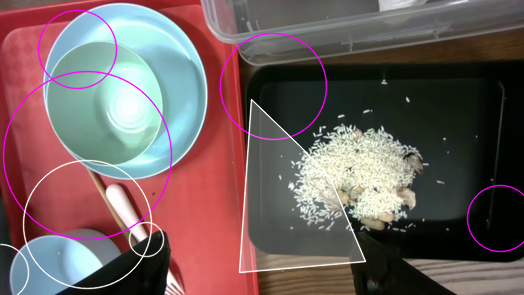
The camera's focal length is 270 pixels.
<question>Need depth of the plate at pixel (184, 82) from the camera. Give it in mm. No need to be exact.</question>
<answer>289</answer>
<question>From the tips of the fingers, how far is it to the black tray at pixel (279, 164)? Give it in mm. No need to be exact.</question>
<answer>202</answer>
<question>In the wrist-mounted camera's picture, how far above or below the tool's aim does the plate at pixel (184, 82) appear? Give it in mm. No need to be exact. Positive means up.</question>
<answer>15</answer>
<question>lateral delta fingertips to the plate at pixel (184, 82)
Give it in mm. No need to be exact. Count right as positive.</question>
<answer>-83</answer>
